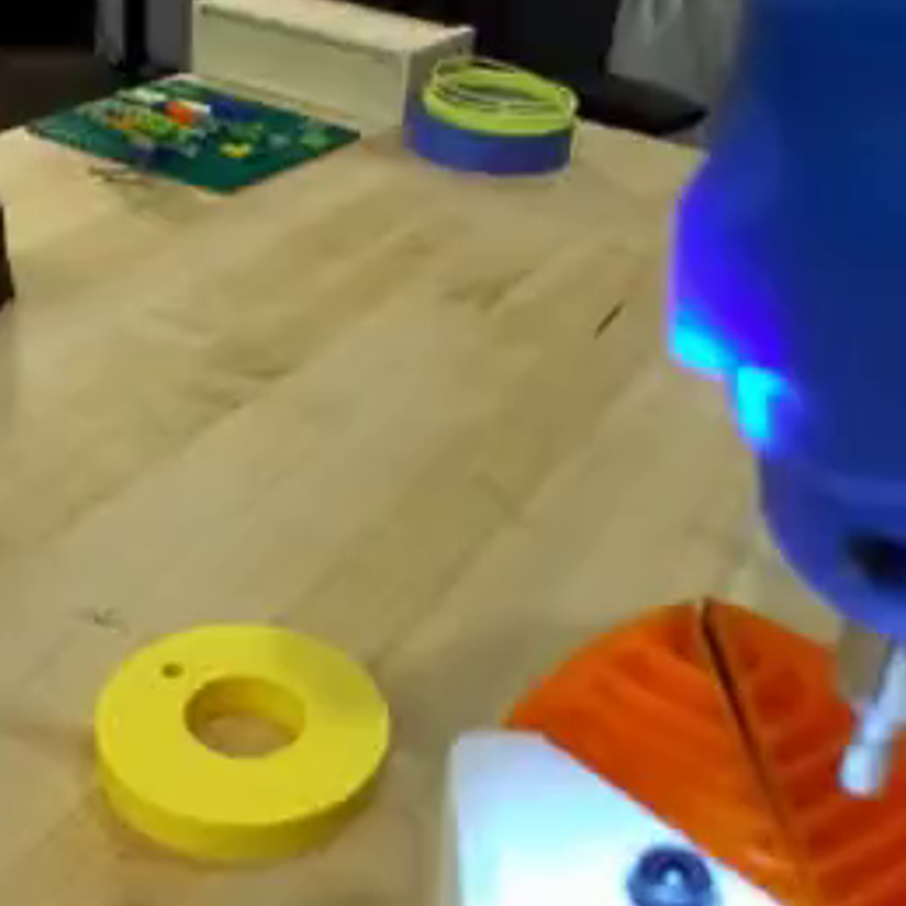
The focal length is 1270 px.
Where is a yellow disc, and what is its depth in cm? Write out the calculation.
Pixel: (218, 806)
Edges: (96, 743), (386, 743)
Span in the image = 386 - 96 = 290 px
Real span: about 8.6 cm
Distance = focal length * real span / span in the image = 1270 * 8.6 / 290 = 37.7 cm
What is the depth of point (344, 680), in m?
0.408
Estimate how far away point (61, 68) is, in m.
2.504
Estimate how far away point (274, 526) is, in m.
0.501
